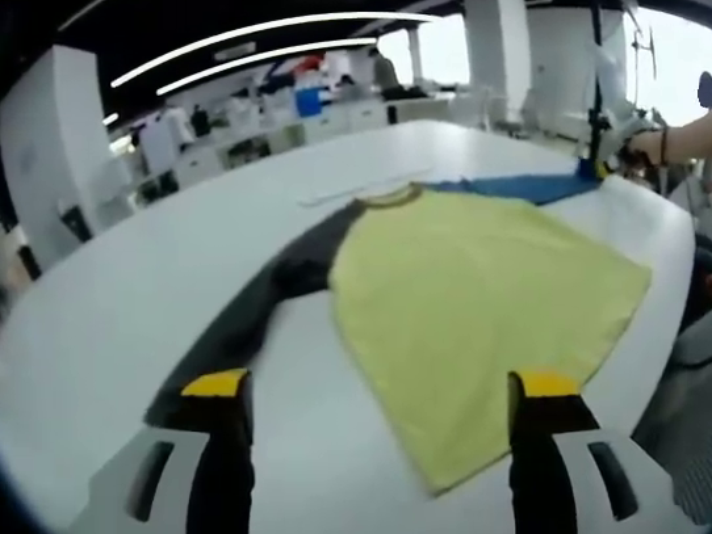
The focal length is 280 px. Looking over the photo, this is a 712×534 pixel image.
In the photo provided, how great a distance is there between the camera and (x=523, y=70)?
9.472 feet

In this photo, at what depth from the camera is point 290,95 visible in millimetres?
2080

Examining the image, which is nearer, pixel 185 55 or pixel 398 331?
pixel 398 331

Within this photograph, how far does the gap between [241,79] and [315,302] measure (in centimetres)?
648.6

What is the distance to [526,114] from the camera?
2785 mm

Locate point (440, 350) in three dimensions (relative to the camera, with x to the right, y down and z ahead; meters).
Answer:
(0.073, 0.074, 0.229)

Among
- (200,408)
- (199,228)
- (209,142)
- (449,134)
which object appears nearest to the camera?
(200,408)

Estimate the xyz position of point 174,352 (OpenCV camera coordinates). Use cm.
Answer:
(-22.1, 10.3, 27.4)

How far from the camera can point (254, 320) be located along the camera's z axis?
28.4 centimetres

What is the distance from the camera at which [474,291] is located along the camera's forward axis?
275 mm

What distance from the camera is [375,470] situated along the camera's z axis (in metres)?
0.157

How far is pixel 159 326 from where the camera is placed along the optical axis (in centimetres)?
31.5

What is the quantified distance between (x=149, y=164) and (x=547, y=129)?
512.4 centimetres

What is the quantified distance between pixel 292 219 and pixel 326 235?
0.113 metres

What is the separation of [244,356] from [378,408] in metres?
0.146

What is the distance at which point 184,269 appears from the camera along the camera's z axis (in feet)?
1.384

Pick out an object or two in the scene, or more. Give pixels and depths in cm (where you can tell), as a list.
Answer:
- dark grey sleeve (243, 323): 28.7 cm
- white table (105, 303)
- blue sleeve (519, 188): 45.5 cm

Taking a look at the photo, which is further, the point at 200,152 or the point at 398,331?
the point at 200,152
